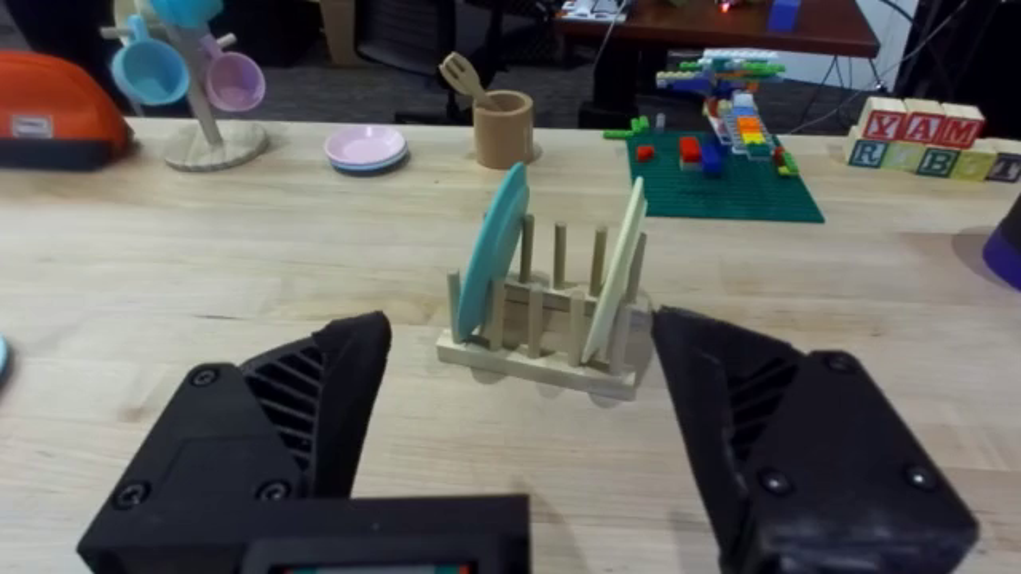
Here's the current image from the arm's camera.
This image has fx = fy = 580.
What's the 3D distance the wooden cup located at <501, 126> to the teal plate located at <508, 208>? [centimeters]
I'd say 24.3 cm.
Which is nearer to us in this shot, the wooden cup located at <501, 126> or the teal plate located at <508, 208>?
The teal plate sits closer.
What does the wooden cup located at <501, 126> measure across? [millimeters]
Probably around 55 mm.
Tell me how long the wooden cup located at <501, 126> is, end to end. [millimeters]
Probably 77 mm.
